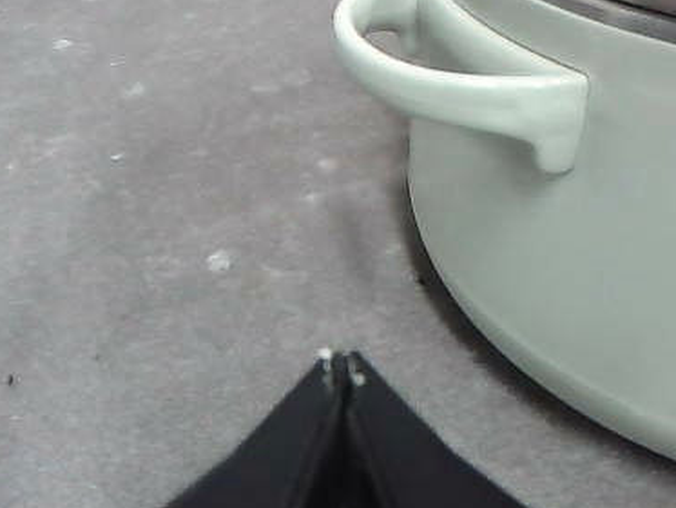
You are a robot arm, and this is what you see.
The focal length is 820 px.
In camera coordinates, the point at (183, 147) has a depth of 38.5 cm.
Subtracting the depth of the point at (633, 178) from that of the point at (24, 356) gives 10.7 cm.
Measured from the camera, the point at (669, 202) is 17.9 cm away.
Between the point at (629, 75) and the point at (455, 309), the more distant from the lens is the point at (455, 309).
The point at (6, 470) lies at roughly 25.4 cm from the camera.
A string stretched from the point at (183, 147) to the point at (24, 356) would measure 13.3 cm.
